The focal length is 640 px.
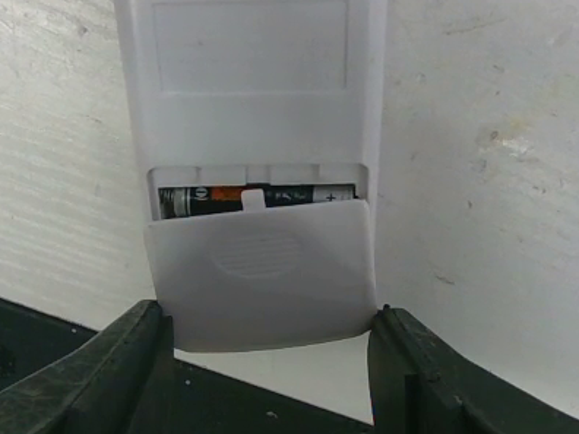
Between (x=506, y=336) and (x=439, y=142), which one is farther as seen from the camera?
(x=506, y=336)

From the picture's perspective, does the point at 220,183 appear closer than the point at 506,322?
Yes

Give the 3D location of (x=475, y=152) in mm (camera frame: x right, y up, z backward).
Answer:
(46, 16, -157)

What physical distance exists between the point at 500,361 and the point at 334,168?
90 millimetres

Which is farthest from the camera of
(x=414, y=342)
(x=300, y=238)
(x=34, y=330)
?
(x=34, y=330)

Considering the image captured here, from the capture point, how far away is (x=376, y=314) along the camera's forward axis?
14.4 cm

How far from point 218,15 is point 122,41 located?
21 millimetres

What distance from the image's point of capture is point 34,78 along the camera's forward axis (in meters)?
0.15

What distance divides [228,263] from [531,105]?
81 millimetres

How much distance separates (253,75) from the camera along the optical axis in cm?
12.8

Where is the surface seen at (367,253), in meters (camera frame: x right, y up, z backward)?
(0.017, -0.008, -0.139)

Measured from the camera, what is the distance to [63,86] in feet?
0.48

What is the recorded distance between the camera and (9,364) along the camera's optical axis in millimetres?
186

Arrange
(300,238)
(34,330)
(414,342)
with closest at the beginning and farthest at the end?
(414,342)
(300,238)
(34,330)

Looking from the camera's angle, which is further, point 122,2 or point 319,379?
point 319,379

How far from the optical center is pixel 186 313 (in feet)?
0.47

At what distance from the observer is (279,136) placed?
134 mm

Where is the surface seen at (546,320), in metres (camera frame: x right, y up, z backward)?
(0.073, -0.030, -0.181)

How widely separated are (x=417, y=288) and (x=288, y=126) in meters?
0.07

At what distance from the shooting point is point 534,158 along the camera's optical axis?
0.16 metres

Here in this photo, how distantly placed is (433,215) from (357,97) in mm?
48

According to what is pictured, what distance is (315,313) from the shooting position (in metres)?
0.14
